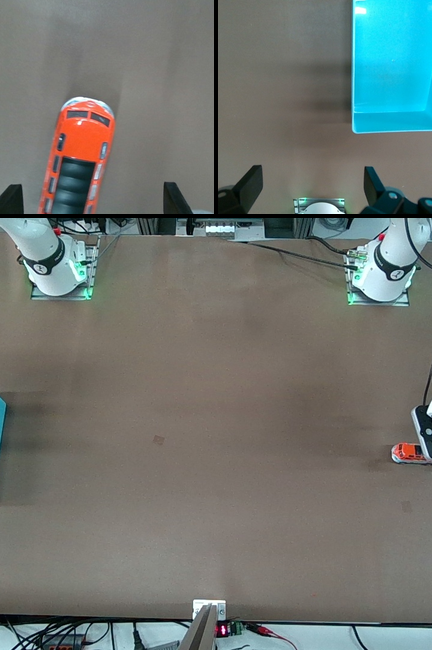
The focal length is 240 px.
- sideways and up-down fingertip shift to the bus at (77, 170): left by 1.5 centimeters and up by 0.3 centimeters
